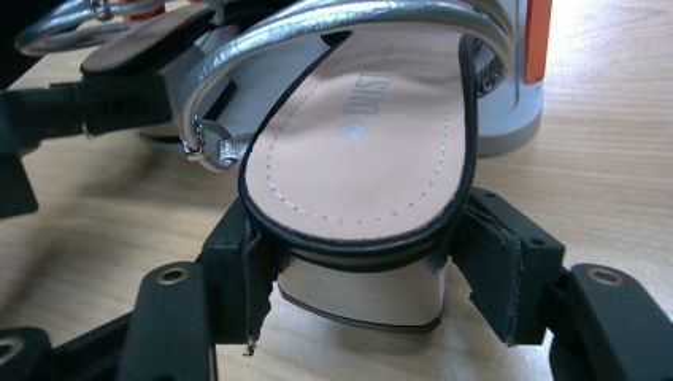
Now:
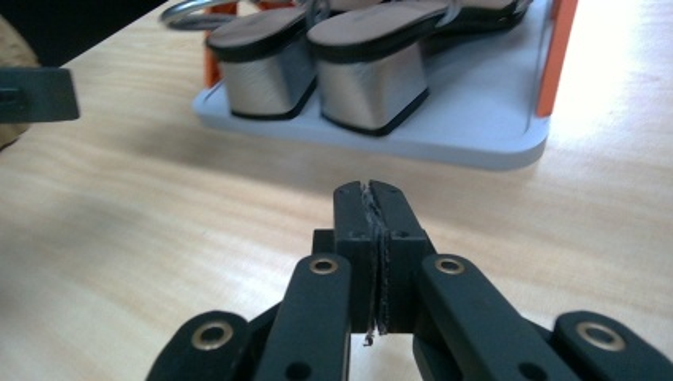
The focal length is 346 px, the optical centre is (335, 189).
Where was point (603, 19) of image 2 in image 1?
out of view
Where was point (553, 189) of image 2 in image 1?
[560, 169]
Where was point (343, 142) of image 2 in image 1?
hidden
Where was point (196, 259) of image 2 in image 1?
hidden
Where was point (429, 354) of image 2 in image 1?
on the gripper
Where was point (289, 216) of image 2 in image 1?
hidden
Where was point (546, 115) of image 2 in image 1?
[538, 80]
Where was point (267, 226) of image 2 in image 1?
hidden
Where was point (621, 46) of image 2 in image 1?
out of view
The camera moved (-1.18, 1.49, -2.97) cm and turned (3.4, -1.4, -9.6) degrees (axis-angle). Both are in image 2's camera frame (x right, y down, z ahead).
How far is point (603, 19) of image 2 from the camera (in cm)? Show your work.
Match in image 1: out of view, so can't triangulate
Depth by eye ~ 24.3 cm
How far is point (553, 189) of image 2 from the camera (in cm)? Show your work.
Match in image 1: (560, 169)
Lens distortion: small
Corrected for the turn = (560, 169) rotated by (-3.4, 1.4, 9.6) degrees = (571, 228)
Disparity in y = 228 - 189 = 39 px
Pixels from centre = 228 - 189 = 39 px
Depth = (focal length * move down - pixels from centre * move ahead) / disparity = (346 * 1.49 - 39 * (-2.97)) / 39 = (515.54 - (-115.83)) / 39 = 631.37 / 39 = 16.2 cm
